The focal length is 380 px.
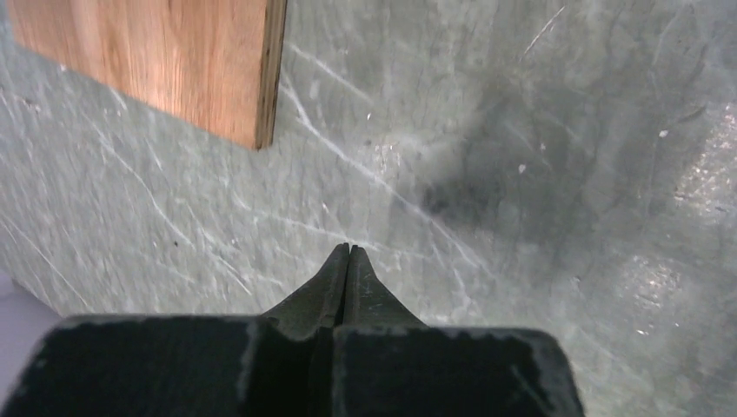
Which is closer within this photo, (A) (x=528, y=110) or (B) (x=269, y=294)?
(A) (x=528, y=110)

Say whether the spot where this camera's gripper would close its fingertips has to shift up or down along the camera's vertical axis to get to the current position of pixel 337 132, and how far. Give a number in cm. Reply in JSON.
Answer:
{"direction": "up", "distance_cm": 5.5}

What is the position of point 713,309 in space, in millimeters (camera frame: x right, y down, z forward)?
(122, 35, 131)

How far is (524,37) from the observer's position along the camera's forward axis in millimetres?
129

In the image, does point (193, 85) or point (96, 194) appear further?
point (96, 194)

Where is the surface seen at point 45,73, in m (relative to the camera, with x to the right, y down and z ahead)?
(-0.245, -0.104, 0.282)

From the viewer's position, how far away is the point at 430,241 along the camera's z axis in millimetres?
176

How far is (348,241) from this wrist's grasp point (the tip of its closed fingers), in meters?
0.050

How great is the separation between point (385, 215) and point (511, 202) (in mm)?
59

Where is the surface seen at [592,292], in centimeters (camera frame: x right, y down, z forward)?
(9.0, 3.3, 14.9)

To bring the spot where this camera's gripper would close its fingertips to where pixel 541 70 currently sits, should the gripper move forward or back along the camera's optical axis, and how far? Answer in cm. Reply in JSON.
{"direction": "back", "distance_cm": 1.9}

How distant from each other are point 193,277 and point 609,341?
0.880 feet

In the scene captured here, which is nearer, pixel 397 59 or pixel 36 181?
pixel 397 59

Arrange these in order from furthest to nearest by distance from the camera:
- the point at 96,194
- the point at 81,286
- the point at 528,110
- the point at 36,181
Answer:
the point at 81,286
the point at 36,181
the point at 96,194
the point at 528,110

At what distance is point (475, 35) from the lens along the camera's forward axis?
13.6 centimetres

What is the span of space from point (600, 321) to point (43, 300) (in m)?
0.601

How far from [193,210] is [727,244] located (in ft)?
0.894

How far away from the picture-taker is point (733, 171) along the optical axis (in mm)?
116

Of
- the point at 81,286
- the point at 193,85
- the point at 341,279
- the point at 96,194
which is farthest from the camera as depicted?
the point at 81,286

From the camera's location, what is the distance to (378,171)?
0.576 ft

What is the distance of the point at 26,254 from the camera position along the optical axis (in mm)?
439

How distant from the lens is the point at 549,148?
0.138 m

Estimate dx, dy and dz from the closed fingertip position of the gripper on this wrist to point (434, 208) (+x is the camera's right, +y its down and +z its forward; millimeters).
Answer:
(36, -19, 19)

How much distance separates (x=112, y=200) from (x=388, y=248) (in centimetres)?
24.7

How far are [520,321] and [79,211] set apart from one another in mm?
374

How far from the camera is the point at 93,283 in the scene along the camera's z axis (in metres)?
0.380

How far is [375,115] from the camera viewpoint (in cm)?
16.6
